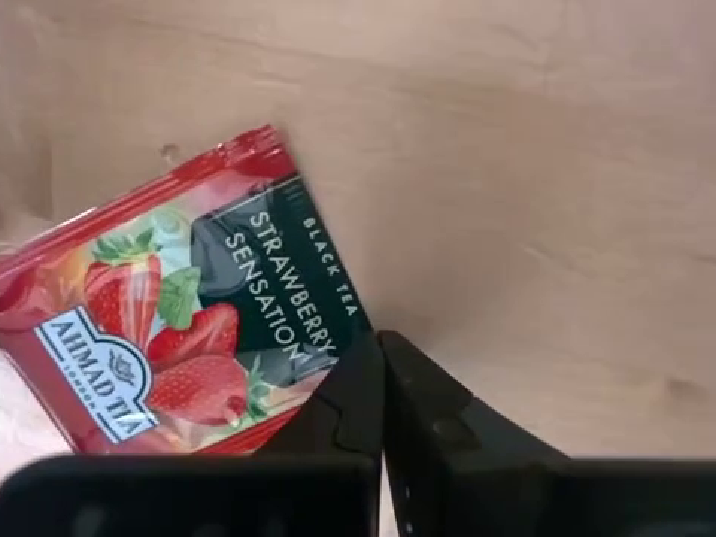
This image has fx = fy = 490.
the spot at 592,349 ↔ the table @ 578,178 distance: 3.5 cm
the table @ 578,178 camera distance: 8.9 cm
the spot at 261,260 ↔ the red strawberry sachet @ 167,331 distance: 2.5 cm
